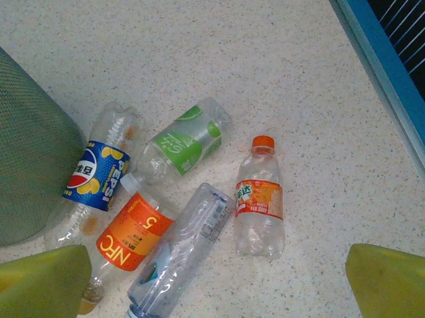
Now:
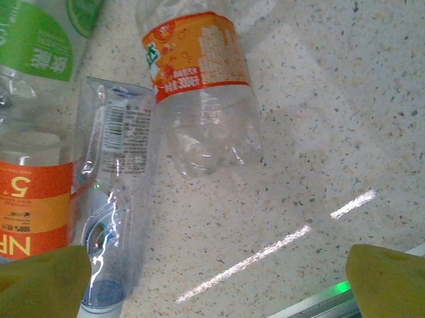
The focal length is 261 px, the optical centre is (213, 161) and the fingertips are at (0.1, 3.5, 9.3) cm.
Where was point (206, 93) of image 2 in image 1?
[268, 217]
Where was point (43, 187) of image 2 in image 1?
[158, 227]
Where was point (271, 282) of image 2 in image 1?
out of view
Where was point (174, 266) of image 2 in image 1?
[191, 314]
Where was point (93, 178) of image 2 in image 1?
[190, 235]
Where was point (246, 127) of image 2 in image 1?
[279, 240]
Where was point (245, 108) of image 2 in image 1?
[280, 231]
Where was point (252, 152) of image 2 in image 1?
[275, 253]
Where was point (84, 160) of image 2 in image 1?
[187, 223]
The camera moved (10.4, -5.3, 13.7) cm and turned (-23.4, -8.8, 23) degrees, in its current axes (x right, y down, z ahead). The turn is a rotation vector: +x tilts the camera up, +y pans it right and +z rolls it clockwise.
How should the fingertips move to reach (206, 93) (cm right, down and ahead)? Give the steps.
In image 1: (268, 217)
Lens distortion: small
With the camera's turn undone = (268, 217) rotated by (23.4, 8.8, -23) degrees = (309, 75)
Parallax in x = 309 − 206 = 103 px
Pixels from centre = 309 − 213 = 96 px
Depth = (focal length × move right − pixels from centre × move ahead) ÷ parallax = (261 × 10.4 − 96 × 13.7) ÷ 103 = (2714.4 − 1315.2) ÷ 103 = 1399.2 ÷ 103 = 13.6 cm
Right of the camera = (x − centre x) × depth ÷ focal length = (206 − 213) × 13.6 ÷ 261 = -0.4 cm
Down from the camera = (y − centre y) × depth ÷ focal length = (93 − 161) × 13.6 ÷ 261 = -3.5 cm
From the fingertips = (right, down, depth) − fingertips = (-0.4, -3.5, 13.6) − (0.1, 3.5, 9.3) = (-0.5, -7.0, 4.3) cm
Between the fingers? no
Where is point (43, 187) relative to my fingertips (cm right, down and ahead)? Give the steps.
In image 1: (158, 227)
Lens distortion: small
With the camera's turn undone = (158, 227) rotated by (23.4, 8.8, -23) degrees = (207, 129)
Parallax in x = 207 − 43 = 164 px
Pixels from centre = 207 − 213 = -6 px
Depth = (focal length × move right − pixels from centre × move ahead) ÷ parallax = (261 × 10.4 − (-6) × 13.7) ÷ 164 = (2714.4 − (-82.2)) ÷ 164 = 2796.6 ÷ 164 = 17.1 cm
Right of the camera = (x − centre x) × depth ÷ focal length = (43 − 213) × 17.1 ÷ 261 = -11.1 cm
Down from the camera = (y − centre y) × depth ÷ focal length = (187 − 161) × 17.1 ÷ 261 = 1.7 cm
From the fingertips = (right, down, depth) − fingertips = (-11.1, 1.7, 17.1) − (0.1, 3.5, 9.3) = (-11.2, -1.8, 7.8) cm
Between the fingers? no
